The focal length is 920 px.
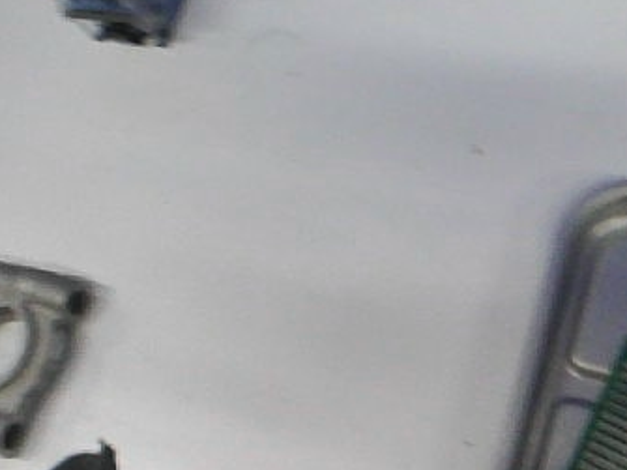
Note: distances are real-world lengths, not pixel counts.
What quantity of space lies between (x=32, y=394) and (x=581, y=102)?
173mm

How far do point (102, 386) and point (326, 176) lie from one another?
0.087 m

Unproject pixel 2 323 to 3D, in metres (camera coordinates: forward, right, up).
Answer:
(0.281, -0.092, -0.026)

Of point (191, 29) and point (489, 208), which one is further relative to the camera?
point (191, 29)

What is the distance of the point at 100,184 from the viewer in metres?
0.298

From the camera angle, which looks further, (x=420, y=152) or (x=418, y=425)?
(x=420, y=152)

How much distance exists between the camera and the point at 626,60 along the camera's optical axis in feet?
0.829

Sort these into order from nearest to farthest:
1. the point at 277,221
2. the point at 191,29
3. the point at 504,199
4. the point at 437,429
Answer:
the point at 437,429 → the point at 504,199 → the point at 277,221 → the point at 191,29

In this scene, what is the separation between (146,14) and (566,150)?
0.466 ft

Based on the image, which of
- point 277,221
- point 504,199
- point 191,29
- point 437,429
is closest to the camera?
point 437,429

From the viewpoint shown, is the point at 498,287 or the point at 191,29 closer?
the point at 498,287

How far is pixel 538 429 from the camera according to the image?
0.215 meters

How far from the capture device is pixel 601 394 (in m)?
0.213

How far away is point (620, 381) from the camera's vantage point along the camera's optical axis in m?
0.212

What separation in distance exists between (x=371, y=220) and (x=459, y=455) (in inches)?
2.82

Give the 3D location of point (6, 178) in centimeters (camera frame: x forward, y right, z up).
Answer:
(31.2, -10.0, 1.8)

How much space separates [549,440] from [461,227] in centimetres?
6.4

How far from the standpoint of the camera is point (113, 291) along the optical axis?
0.278 metres

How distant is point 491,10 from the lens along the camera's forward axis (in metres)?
0.276

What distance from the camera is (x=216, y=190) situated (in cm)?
28.2

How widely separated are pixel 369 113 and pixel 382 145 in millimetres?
12

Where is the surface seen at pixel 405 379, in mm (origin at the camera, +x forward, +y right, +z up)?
(235, 24, -37)

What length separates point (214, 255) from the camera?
0.891 ft
